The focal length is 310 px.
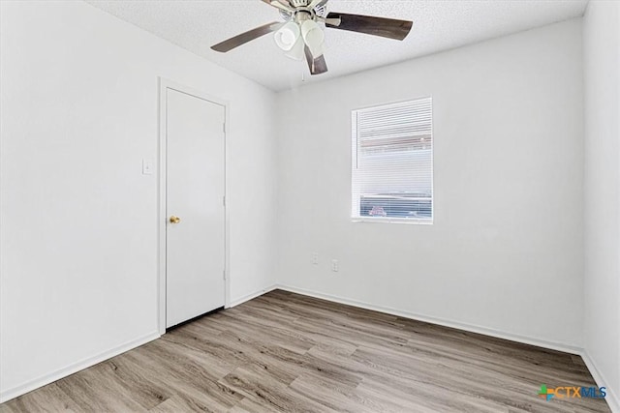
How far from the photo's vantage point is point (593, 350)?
2.13 meters

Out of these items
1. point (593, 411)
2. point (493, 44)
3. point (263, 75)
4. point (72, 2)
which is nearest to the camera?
point (593, 411)

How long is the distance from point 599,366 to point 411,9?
2693 millimetres

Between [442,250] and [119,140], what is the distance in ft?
9.43

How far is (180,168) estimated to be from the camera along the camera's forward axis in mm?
2842

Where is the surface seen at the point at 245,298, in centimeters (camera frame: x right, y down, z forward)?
(-73, 105, 357)

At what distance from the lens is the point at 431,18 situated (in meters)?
2.35

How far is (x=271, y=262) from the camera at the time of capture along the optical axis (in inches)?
157

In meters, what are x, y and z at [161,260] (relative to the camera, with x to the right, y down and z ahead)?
(-1.28, 0.47, 2.69)

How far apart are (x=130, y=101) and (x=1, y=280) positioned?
4.80ft

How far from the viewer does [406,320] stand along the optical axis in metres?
3.02

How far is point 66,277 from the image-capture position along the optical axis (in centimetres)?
210

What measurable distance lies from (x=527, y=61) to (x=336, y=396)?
2.87m

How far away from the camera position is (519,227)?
2.56 metres

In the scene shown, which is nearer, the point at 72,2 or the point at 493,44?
the point at 72,2

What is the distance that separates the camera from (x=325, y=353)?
2.39m

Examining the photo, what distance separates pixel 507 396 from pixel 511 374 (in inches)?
10.5

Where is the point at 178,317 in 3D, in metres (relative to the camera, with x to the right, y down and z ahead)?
(-1.19, 1.01, 2.85)

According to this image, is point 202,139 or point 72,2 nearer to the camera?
point 72,2

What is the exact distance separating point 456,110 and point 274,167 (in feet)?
7.11

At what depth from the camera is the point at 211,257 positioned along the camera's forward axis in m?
3.17

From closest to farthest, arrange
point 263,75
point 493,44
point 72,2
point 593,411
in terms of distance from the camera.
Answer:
point 593,411 < point 72,2 < point 493,44 < point 263,75

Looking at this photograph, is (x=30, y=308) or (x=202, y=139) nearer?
(x=30, y=308)
